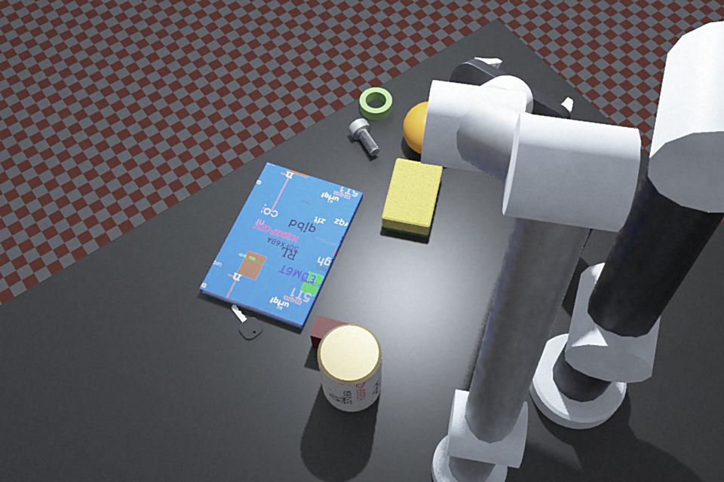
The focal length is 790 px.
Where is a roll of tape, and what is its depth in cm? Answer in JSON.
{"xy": [375, 96], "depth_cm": 121.1}
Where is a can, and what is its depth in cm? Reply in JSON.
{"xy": [350, 367], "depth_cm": 89.4}
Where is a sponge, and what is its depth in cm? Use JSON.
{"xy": [412, 198], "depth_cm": 109.3}
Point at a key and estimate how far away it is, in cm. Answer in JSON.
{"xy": [248, 324], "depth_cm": 103.6}
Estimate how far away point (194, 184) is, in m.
2.090
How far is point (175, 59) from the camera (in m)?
2.300
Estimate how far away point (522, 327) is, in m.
0.592
